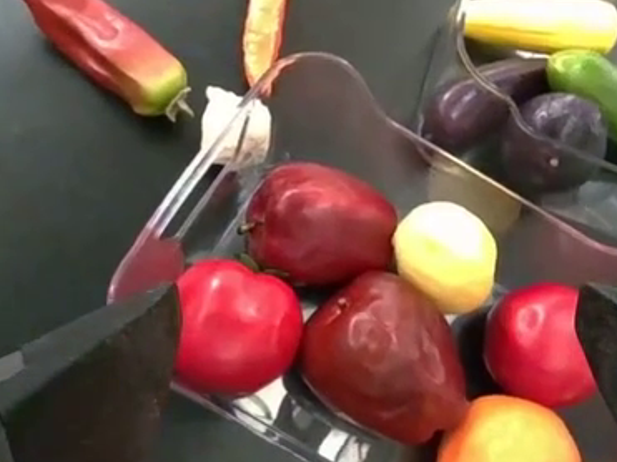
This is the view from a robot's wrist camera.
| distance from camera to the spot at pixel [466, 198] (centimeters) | 31 |
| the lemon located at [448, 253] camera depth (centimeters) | 27 |
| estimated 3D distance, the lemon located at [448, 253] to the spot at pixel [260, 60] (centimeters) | 18 |
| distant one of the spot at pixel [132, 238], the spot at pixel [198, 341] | spot at pixel [132, 238] |
